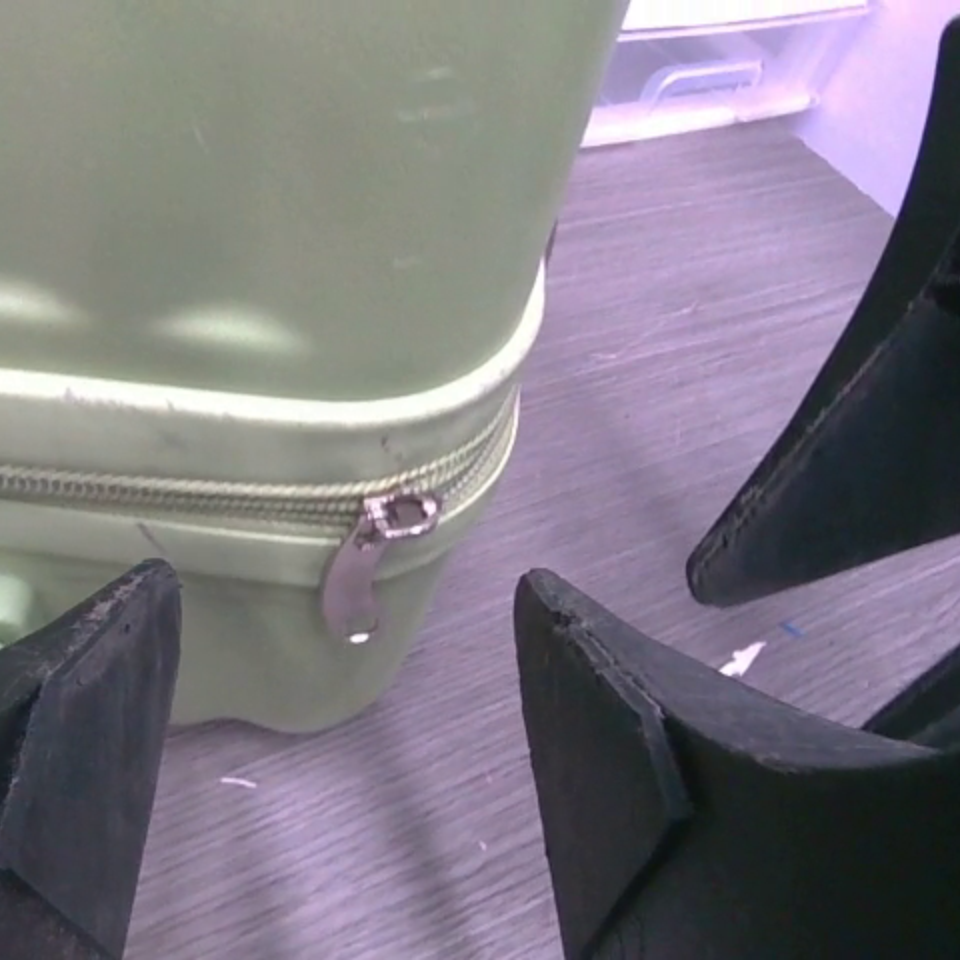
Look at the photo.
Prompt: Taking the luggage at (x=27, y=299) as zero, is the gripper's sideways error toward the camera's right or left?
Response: right

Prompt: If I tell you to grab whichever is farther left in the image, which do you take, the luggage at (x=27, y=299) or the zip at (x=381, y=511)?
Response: the luggage

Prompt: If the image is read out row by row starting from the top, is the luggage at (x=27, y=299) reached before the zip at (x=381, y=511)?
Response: yes

